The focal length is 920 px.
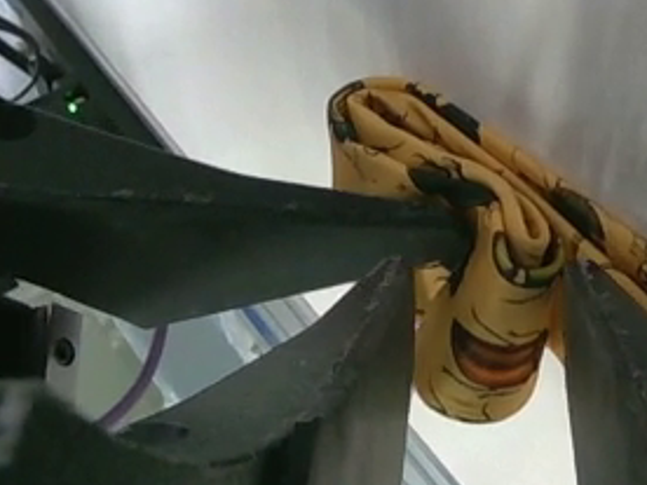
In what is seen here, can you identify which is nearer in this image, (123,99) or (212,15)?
(212,15)

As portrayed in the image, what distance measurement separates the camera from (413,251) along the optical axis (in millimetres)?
161

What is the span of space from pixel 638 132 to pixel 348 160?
6.4cm

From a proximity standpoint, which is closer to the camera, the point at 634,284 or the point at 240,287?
the point at 634,284

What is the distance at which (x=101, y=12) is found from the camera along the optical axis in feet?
1.255

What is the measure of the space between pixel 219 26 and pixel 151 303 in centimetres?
10.6

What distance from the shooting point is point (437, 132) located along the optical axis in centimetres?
16.4

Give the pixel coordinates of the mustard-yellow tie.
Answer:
[495,333]

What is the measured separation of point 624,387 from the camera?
88 millimetres

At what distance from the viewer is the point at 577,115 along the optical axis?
0.133m

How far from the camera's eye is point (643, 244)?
0.135 metres

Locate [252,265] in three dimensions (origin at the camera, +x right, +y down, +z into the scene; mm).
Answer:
(-12, 4, 173)

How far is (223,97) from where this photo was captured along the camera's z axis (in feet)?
0.967

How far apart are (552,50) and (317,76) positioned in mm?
96

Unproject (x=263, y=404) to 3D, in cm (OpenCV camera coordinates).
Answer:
(-0.5, 1.4, 8.5)

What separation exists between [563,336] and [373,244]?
3.7 centimetres

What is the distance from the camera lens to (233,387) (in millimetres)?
92

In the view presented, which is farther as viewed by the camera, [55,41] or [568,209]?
[55,41]
